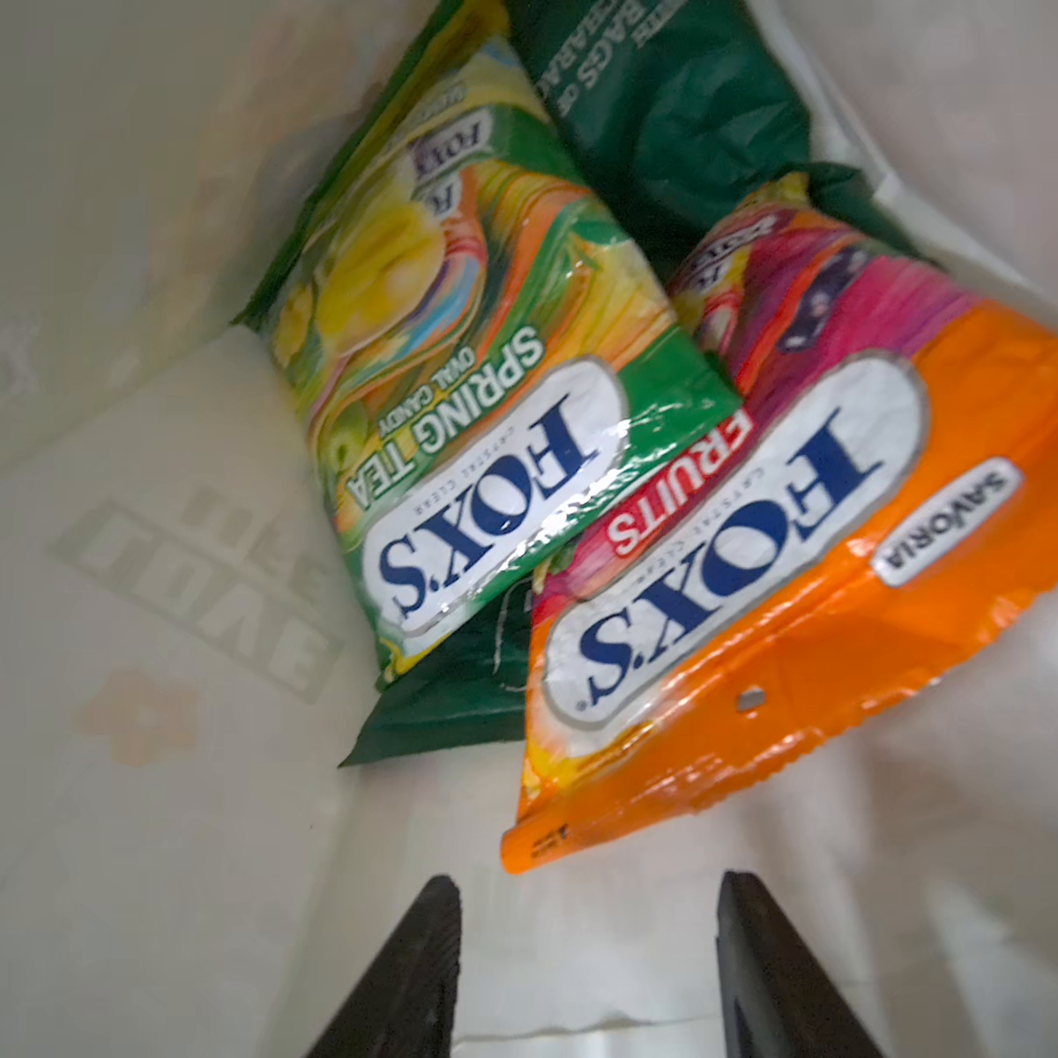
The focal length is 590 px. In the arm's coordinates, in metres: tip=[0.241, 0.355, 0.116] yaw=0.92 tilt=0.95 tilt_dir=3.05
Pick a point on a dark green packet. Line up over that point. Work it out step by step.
Dark green packet: at (670, 120)
Going straight down, the gripper lands at: (659, 882)
Gap right in the picture ≈ 0.001 m
Gap up in the picture ≈ 0.204 m
Picture right, in the arm's axes = (cos(yaw), sin(yaw)) = (cos(0.92), sin(0.92)) = (0.606, 0.796)
Picture up, in the arm's axes = (-sin(yaw), cos(yaw)) = (-0.796, 0.606)
Move = gap right × picture right + gap up × picture up = 0.001 × (0.606, 0.796) + 0.204 × (-0.796, 0.606) = (-0.162, 0.124) m
Goal = tip + move = (0.241, 0.355) + (-0.162, 0.124) = (0.079, 0.479) m
Distance to move = √((-0.162)² + 0.124²) = 0.204 m
Lined up already (within 0.02 m)? 0.204 ≥ 0.02, so no
